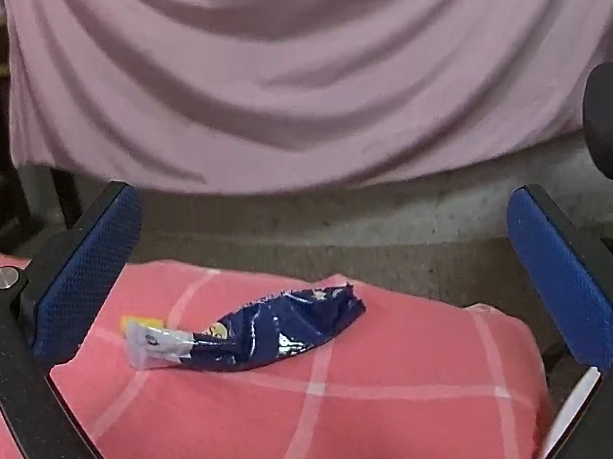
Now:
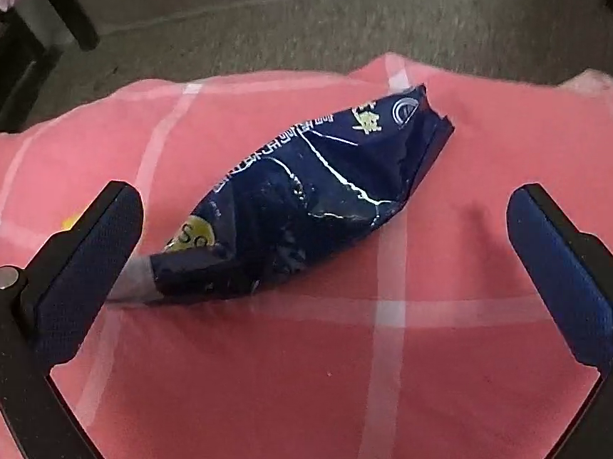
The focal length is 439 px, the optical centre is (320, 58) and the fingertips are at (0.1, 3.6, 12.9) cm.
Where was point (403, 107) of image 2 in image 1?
[337, 291]
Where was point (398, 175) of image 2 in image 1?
[331, 323]
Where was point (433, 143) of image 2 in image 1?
[352, 313]
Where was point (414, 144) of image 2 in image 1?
[345, 312]
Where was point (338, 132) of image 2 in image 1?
[303, 296]
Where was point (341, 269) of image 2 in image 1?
[287, 365]
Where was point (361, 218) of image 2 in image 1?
[307, 340]
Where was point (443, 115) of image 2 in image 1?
[359, 299]
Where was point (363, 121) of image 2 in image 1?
[316, 294]
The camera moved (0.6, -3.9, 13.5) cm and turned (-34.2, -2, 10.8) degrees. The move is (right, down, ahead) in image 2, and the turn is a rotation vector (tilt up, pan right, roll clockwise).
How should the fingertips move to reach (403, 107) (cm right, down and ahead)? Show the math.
In image 1: (337, 291)
Lens distortion: too large to triangulate
Depth by eye ~ 14.6 cm
Right of the camera = (x - centre x) * depth / focal length = (403 - 320) * 14.6 / 439 = 2.8 cm
Down from the camera = (y - centre y) * depth / focal length = (107 - 58) * 14.6 / 439 = 1.6 cm
Offset = (right, down, depth) - fingertips = (2.8, 1.6, 14.6) - (0.1, 3.6, 12.9) = (2.7, -2.0, 1.7) cm
Would the fingertips close on that exact spot? no
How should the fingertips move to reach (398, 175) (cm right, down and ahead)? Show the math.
In image 1: (331, 323)
Lens distortion: too large to triangulate
Depth by eye ~ 14.0 cm
Right of the camera ~ 2.6 cm
Down from the camera ~ 3.9 cm
Offset = (right, down, depth) - fingertips = (2.6, 3.9, 14.0) - (0.1, 3.6, 12.9) = (2.5, 0.3, 1.1) cm
Would the fingertips close on that exact spot? maybe
